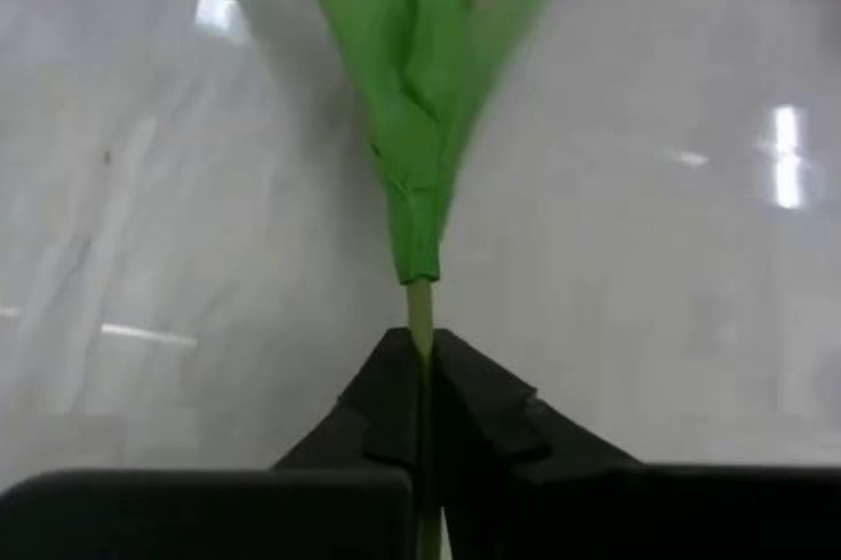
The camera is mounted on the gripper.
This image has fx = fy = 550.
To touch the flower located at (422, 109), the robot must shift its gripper 0.2 cm to the right, 4.7 cm up and 1.8 cm forward.
